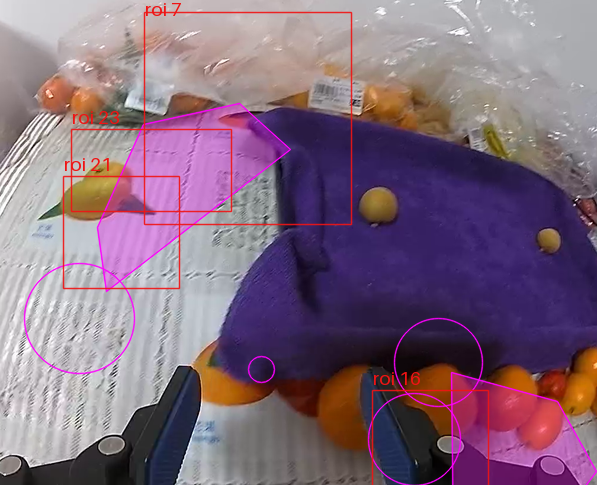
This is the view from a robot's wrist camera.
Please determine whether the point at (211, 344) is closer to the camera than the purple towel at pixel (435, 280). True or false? true
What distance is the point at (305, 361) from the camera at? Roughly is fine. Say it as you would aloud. seventeen centimetres
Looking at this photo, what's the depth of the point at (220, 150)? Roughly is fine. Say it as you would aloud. twenty-nine centimetres
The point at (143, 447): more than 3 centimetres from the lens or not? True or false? true
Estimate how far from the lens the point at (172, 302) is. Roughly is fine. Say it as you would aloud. twenty centimetres
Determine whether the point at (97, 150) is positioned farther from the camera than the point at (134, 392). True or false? true
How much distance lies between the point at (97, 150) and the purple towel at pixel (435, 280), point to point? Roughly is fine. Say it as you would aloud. twenty-nine centimetres
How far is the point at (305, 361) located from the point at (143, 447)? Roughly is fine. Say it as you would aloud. ten centimetres
